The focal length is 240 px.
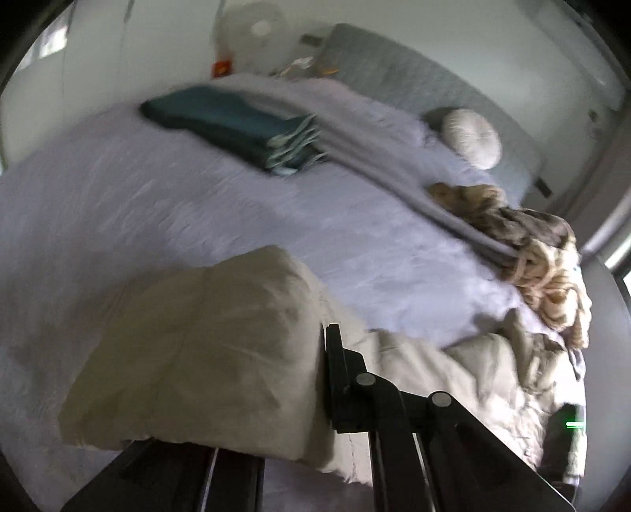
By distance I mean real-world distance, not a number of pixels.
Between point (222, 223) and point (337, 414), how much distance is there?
0.240 m

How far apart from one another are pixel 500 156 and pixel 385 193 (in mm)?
1220

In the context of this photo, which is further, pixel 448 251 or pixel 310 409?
pixel 448 251

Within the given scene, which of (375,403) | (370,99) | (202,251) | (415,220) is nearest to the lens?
(375,403)

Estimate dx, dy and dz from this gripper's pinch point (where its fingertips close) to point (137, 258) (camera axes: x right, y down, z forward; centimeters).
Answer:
(-16.8, -4.4, 5.8)

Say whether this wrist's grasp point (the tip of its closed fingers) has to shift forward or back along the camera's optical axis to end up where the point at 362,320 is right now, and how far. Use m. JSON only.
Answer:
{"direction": "forward", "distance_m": 0.116}

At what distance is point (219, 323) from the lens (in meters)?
0.093

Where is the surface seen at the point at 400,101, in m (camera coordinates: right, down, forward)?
(0.478, -0.924, 1.057)

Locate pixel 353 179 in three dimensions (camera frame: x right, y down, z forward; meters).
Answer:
(0.078, -0.176, 0.462)

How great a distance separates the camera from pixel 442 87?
92.5 cm

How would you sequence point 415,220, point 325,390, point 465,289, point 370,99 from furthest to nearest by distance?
point 370,99 → point 415,220 → point 465,289 → point 325,390

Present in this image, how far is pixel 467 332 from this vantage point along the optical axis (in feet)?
0.994

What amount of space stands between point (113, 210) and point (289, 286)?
249mm

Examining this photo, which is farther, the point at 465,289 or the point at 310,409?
the point at 465,289

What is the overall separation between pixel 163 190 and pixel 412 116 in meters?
1.350

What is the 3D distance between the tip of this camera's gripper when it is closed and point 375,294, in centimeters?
16.5

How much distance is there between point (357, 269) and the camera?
29.6 centimetres

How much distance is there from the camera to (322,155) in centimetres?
47.3

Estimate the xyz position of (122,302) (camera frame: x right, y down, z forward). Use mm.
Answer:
(-163, 30, 159)

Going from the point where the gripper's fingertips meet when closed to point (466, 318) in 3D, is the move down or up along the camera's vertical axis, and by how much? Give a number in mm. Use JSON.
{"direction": "down", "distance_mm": 43}

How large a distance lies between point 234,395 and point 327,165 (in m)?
0.472

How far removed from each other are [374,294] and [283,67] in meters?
1.559

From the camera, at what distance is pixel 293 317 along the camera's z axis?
0.102 metres

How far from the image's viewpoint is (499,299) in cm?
41.5

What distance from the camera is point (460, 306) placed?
1.100ft

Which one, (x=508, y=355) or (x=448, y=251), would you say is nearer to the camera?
(x=508, y=355)

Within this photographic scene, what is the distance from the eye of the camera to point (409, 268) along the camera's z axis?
34.2cm
